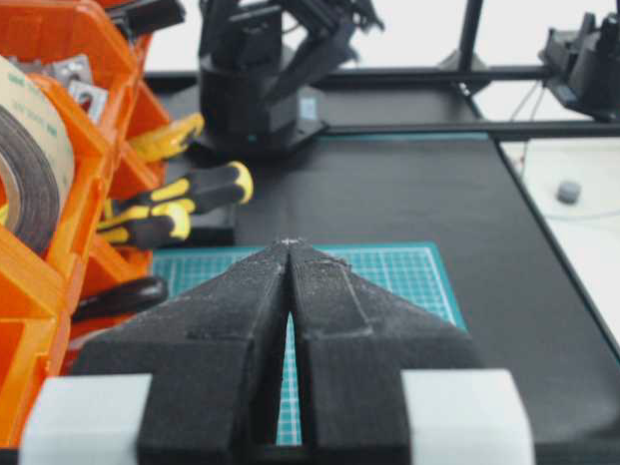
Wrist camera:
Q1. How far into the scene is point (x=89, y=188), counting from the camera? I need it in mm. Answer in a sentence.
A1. Looking through the camera, point (x=89, y=188) is about 283 millimetres away.

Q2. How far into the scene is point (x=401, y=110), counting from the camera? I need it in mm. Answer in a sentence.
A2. Looking through the camera, point (x=401, y=110) is about 874 millimetres away.

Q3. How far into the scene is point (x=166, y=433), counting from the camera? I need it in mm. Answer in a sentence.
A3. Looking through the camera, point (x=166, y=433) is about 63 millimetres away.

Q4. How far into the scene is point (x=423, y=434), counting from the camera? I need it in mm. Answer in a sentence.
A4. Looking through the camera, point (x=423, y=434) is about 64 millimetres away.

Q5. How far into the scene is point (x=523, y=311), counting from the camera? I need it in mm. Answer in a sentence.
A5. Looking through the camera, point (x=523, y=311) is about 585 millimetres away.

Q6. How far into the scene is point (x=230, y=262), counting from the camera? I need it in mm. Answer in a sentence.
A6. Looking through the camera, point (x=230, y=262) is about 621 millimetres away.

